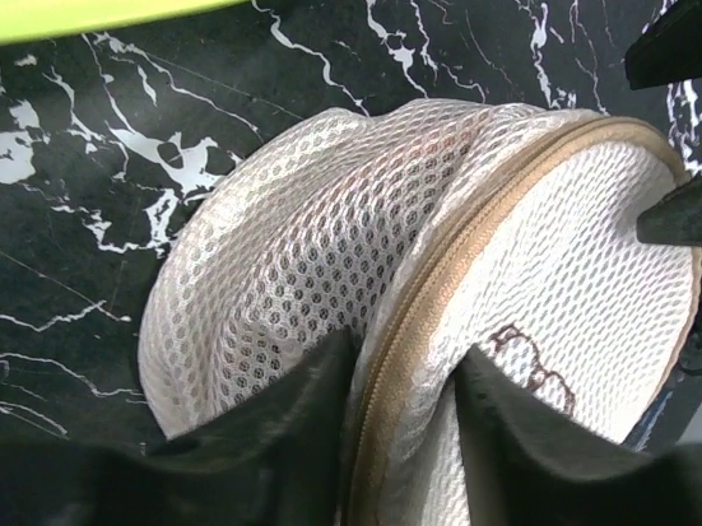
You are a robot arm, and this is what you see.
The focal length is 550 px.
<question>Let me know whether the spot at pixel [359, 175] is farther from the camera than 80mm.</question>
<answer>Yes.</answer>
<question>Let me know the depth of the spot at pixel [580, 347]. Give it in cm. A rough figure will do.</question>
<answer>16cm.</answer>
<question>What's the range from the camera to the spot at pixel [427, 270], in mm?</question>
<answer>110mm.</answer>
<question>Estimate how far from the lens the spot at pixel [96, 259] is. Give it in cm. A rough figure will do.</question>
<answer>19cm.</answer>
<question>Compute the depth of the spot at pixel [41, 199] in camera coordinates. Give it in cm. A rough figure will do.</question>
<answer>18cm.</answer>
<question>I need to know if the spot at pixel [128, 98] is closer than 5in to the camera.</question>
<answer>No.</answer>
